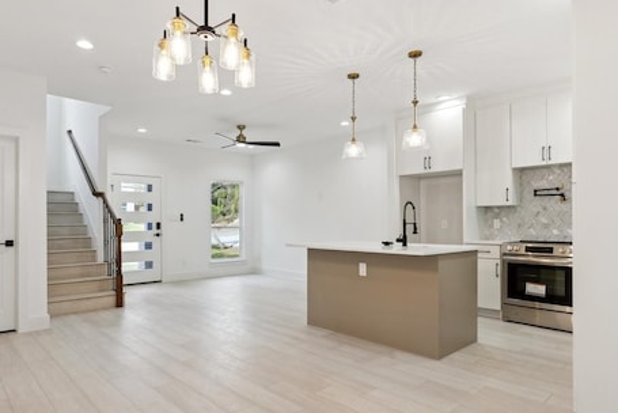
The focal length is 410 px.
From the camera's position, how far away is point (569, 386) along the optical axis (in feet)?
9.71

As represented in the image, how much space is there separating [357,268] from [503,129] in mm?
2796

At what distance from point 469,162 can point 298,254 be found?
14.1ft

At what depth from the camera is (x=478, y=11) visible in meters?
3.35

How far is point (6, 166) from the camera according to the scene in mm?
4389

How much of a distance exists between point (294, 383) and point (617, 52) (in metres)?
2.81

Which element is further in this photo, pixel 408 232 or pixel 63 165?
pixel 63 165

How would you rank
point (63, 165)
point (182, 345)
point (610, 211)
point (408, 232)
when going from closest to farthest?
point (610, 211)
point (182, 345)
point (408, 232)
point (63, 165)

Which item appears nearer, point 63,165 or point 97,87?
point 97,87

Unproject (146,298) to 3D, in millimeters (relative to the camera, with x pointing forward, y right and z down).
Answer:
(6380, -2657, 1498)

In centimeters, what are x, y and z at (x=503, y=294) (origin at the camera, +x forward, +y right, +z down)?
(501, 238, 109)

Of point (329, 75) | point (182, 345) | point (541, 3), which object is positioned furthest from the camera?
point (329, 75)

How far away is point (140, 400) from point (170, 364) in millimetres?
696

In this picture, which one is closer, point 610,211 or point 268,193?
point 610,211

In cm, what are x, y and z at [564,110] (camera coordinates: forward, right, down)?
(492, 294, -109)

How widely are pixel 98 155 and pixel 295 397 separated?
5696mm

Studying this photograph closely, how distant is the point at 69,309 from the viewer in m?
5.18

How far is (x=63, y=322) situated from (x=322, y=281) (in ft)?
10.4

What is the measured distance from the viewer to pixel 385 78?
15.7 feet

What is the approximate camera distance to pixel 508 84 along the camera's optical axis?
16.6 feet

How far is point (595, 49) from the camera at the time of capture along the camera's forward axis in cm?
227

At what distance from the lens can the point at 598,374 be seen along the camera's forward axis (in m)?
2.18

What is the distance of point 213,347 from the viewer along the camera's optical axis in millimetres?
3838
